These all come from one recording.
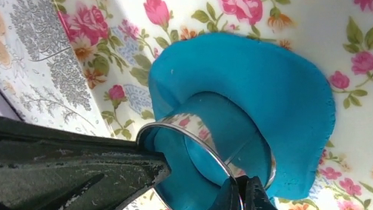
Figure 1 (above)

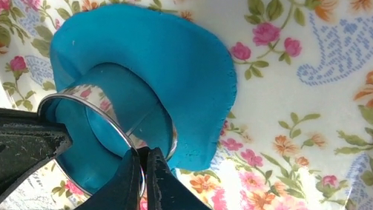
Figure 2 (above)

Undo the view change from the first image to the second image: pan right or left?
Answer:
left
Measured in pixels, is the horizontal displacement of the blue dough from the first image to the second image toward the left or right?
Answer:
left
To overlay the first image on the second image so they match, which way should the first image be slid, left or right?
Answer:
left
